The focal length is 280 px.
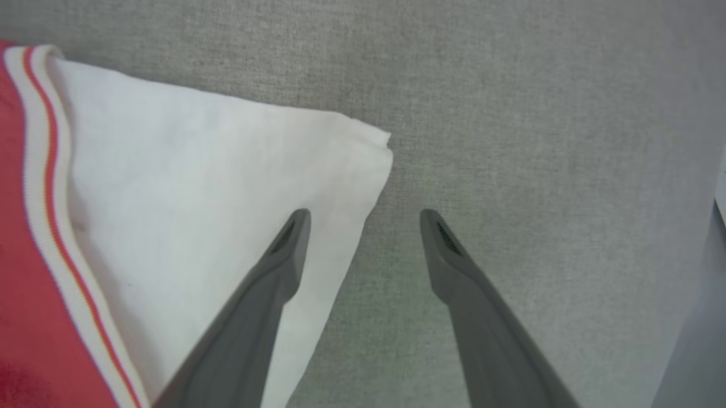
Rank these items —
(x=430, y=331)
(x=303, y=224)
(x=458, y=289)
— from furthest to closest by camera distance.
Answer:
(x=430, y=331) → (x=303, y=224) → (x=458, y=289)

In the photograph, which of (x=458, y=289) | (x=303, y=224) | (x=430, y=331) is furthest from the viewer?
(x=430, y=331)

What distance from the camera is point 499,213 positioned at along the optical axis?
13.9cm

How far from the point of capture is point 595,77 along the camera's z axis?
5.64 inches

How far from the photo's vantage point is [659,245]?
0.556ft

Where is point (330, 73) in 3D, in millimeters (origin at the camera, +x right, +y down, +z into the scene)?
(-13, -53, 115)

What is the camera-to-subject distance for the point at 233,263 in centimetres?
11.4

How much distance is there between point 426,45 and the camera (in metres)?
0.122

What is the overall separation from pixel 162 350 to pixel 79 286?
0.132 feet

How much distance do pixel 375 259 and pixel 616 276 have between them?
15.5 cm

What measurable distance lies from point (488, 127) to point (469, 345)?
0.101 meters

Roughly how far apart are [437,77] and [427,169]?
0.136 feet

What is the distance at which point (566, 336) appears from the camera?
161mm

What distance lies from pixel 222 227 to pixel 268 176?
0.091ft

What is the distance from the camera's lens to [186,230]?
0.354 ft

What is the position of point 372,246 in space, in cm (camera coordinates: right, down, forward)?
(0.5, 2.1, 12.7)

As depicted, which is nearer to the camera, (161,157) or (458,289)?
(458,289)

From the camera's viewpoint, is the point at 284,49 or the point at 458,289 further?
the point at 284,49

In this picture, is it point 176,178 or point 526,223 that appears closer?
point 176,178

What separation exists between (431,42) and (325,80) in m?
0.051

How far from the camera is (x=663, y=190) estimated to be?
164mm

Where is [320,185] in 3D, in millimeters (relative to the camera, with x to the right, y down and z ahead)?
(-17, -6, 118)

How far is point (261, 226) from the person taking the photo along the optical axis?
0.115 m
